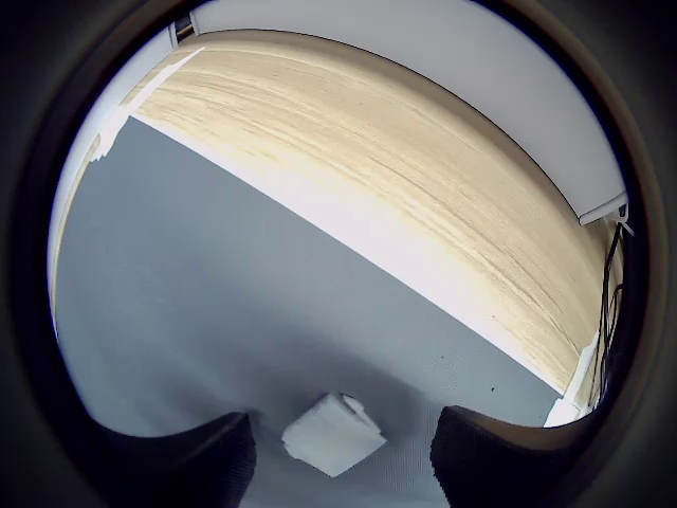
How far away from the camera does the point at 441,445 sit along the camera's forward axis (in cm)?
7.1

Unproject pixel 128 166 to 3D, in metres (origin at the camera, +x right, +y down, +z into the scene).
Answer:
(-0.112, -0.050, 0.100)

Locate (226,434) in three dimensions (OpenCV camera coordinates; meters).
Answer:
(-0.030, 0.045, 0.057)

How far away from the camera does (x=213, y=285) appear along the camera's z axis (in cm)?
9.3

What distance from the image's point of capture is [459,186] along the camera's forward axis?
10.4 centimetres

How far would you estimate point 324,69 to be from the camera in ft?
0.370

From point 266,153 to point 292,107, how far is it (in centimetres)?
2.6

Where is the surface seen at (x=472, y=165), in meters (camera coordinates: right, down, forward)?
(0.054, -0.040, 0.106)

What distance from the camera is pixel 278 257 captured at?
0.314 feet

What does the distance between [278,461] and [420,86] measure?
0.575ft

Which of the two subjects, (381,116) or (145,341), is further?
(381,116)

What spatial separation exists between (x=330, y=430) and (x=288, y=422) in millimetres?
15

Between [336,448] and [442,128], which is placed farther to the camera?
[442,128]

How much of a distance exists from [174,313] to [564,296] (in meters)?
0.170

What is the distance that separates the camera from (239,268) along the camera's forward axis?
0.094 metres

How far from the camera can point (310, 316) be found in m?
0.093

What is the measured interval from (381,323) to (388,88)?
101 mm

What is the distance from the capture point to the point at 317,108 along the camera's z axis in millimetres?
107

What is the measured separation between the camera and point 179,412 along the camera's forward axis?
82 mm

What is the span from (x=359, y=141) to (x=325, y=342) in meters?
0.073
